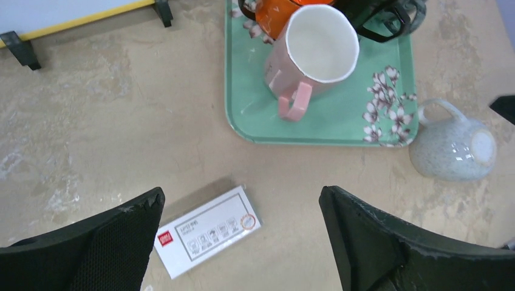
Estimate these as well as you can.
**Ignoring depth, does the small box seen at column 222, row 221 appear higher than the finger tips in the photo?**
No.

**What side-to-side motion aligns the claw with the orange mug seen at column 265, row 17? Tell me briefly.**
Should be 1.4 cm right.

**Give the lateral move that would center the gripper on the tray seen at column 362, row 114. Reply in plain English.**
Roughly 16.2 cm right for the tray seen at column 362, row 114.

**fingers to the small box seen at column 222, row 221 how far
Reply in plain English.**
About 15.7 cm from the small box seen at column 222, row 221.

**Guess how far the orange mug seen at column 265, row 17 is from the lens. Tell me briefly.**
About 33.8 cm from the camera.

